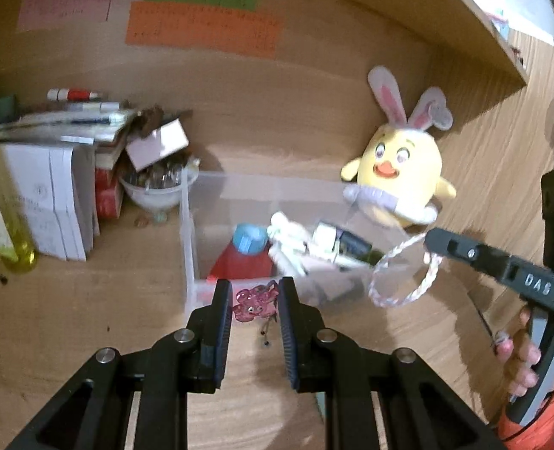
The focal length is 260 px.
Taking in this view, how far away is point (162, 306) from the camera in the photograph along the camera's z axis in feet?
0.742

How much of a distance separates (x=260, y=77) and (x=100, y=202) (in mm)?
275

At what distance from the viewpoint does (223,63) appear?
303 millimetres

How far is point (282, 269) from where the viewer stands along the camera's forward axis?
28.0 cm

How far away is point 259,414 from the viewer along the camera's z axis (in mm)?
171

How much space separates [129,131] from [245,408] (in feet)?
1.096

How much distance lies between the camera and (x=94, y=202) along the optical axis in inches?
9.50

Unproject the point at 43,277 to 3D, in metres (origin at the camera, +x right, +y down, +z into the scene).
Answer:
(-0.250, 0.059, 0.192)

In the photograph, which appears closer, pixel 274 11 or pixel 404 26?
pixel 274 11

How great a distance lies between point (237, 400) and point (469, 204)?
0.452 meters

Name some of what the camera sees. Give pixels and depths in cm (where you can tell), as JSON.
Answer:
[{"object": "bench", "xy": [86, 307], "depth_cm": 19.3}, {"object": "clear bin", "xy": [188, 242]}, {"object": "pink charm", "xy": [252, 305], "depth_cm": 13.5}]

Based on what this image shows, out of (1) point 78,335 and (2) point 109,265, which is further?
(2) point 109,265

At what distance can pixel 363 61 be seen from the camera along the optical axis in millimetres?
361

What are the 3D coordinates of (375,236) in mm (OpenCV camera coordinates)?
(139, 17, 349)

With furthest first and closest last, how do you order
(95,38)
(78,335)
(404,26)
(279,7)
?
(404,26) > (279,7) > (95,38) > (78,335)

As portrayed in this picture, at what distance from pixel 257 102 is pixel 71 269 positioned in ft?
1.100

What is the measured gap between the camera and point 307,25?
298 millimetres

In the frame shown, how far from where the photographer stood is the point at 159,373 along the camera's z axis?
59mm
